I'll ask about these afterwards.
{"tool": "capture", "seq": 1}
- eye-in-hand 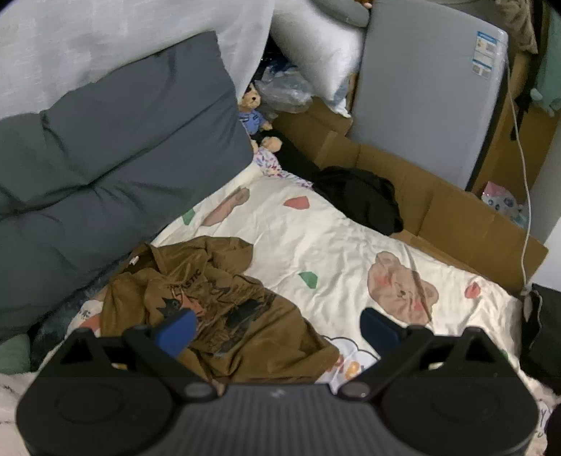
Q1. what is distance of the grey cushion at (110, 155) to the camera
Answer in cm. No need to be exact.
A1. 46 centimeters

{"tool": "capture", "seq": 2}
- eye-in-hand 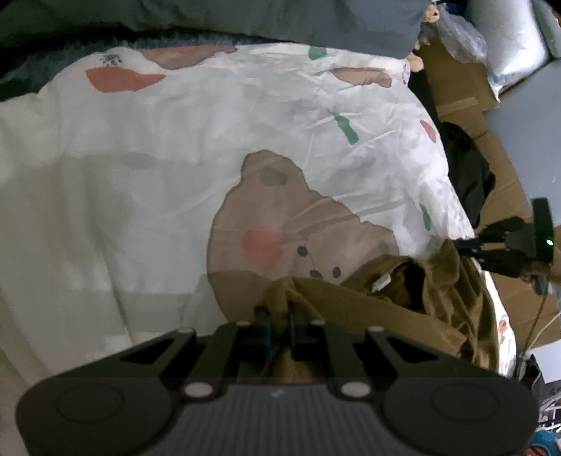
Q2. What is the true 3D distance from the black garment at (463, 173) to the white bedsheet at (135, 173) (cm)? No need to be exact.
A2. 74 centimeters

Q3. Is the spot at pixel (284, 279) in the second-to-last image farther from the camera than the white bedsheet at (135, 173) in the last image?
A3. yes

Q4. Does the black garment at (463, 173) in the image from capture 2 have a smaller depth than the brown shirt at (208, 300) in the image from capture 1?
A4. no

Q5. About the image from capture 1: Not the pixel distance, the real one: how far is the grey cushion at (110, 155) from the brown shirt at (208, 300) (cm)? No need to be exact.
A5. 36 centimeters

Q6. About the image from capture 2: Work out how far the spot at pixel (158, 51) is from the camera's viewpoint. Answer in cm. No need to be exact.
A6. 25 centimeters

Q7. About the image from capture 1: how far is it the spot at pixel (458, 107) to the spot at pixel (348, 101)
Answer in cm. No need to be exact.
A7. 37 centimeters

